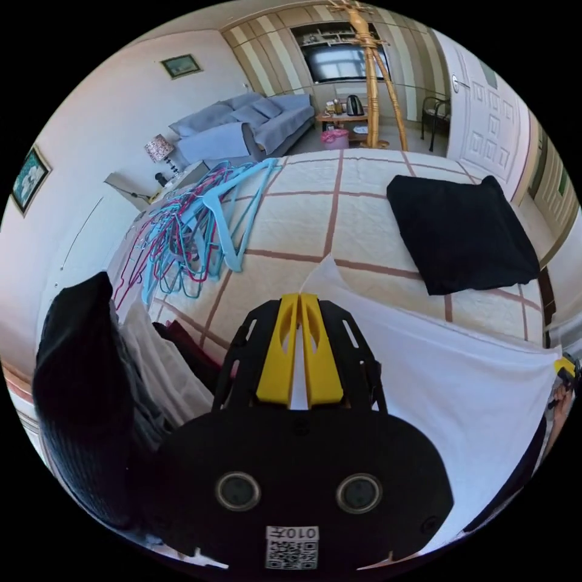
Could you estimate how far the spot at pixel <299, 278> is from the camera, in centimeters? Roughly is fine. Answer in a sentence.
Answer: The spot at pixel <299, 278> sits 24 cm from the camera.
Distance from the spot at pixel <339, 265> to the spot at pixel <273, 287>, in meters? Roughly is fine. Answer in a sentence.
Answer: Measured point to point, the spot at pixel <273, 287> and the spot at pixel <339, 265> are 0.10 m apart.
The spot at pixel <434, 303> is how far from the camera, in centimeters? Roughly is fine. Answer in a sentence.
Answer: Seen from the camera, the spot at pixel <434, 303> lies at a depth of 17 cm.
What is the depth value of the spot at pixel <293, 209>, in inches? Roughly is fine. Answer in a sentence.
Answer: The spot at pixel <293, 209> is at a depth of 12 in.
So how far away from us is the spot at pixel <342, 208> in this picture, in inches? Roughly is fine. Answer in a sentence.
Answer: The camera is separated from the spot at pixel <342, 208> by 11 in.
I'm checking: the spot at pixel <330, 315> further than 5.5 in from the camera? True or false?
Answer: false
